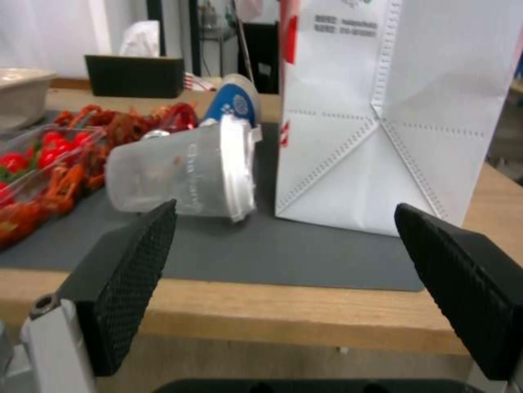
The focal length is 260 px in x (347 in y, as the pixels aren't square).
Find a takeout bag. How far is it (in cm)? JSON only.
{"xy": [376, 125], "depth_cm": 26.1}
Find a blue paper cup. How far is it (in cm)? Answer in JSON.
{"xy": [236, 103], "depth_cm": 44.0}
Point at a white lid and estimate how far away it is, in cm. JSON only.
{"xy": [237, 170], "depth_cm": 27.2}
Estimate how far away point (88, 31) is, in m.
0.731
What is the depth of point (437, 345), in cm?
21.0
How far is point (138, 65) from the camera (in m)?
0.698
